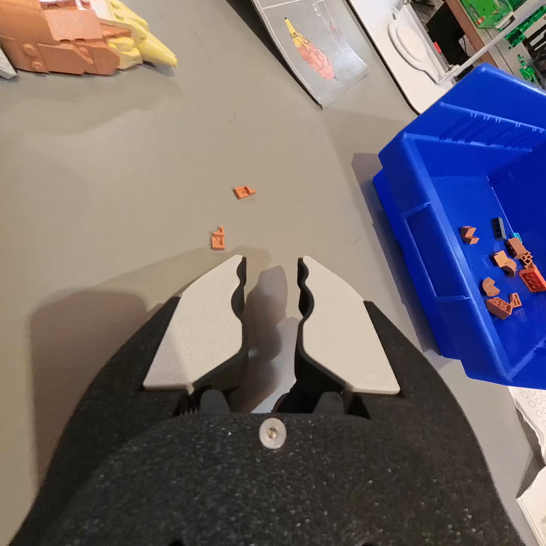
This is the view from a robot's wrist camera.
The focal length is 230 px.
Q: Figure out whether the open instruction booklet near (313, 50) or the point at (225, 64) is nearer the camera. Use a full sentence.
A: The point at (225, 64) and the open instruction booklet near (313, 50) differ in depth, and the closer of them is the point at (225, 64).
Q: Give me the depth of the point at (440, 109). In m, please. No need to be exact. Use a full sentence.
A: The camera is separated from the point at (440, 109) by 0.17 meters.
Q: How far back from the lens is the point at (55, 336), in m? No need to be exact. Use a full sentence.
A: Looking through the camera, the point at (55, 336) is about 0.11 meters away.
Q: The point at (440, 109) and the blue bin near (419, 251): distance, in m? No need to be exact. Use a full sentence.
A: The straight-line distance between the point at (440, 109) and the blue bin near (419, 251) is 0.11 meters.
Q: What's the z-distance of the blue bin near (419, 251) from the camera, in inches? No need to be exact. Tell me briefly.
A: The blue bin near (419, 251) sits 8 inches from the camera.
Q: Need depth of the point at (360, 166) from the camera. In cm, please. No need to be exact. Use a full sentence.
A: The camera is separated from the point at (360, 166) by 24 centimeters.
